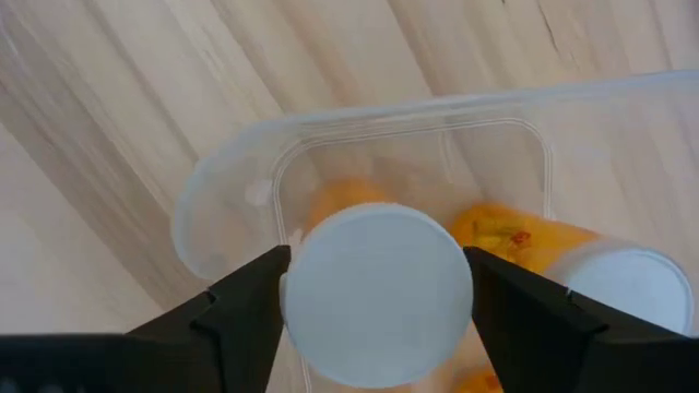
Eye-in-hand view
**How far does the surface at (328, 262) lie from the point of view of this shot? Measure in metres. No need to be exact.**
Somewhere near 0.08 metres.

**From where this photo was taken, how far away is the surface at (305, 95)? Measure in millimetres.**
About 141 millimetres from the camera.

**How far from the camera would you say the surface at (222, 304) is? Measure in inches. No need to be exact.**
Somewhere near 3 inches.

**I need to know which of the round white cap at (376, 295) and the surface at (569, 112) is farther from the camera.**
The surface at (569, 112) is deeper.

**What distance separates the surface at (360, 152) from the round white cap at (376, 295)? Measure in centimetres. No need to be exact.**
Looks like 7 centimetres.

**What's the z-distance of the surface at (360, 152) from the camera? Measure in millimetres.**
The surface at (360, 152) sits about 148 millimetres away.

